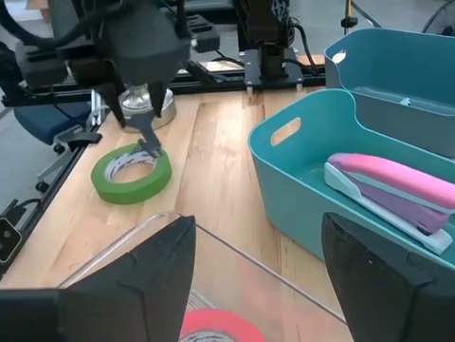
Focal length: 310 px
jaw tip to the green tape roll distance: 36.3cm
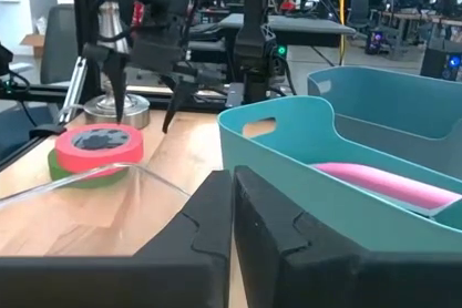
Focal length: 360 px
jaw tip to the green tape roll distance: 41.4cm
